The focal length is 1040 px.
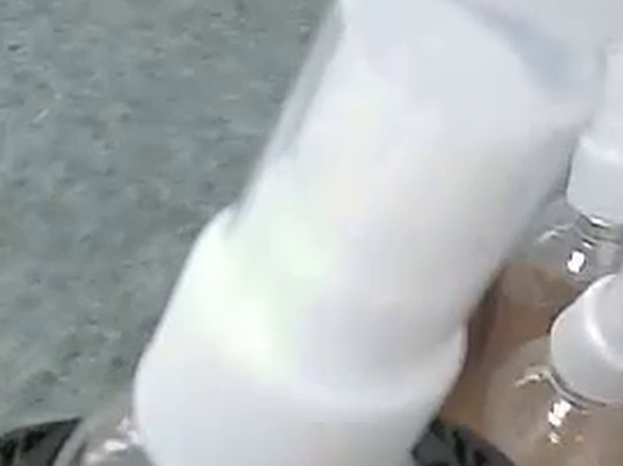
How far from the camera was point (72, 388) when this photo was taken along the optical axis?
348mm

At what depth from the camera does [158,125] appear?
0.438 metres

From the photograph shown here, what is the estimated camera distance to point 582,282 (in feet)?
0.902

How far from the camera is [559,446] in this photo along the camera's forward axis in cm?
24.1

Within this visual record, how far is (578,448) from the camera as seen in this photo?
239 mm

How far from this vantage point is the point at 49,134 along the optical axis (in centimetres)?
43.2

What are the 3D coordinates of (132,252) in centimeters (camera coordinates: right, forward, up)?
(-6.7, 39.0, -0.7)

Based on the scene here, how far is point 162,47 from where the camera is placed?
472 millimetres

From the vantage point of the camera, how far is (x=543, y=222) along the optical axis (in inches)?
11.16

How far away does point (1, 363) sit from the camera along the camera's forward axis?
0.354 m

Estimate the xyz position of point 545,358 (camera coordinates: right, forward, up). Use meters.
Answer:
(0.053, 0.238, -0.029)
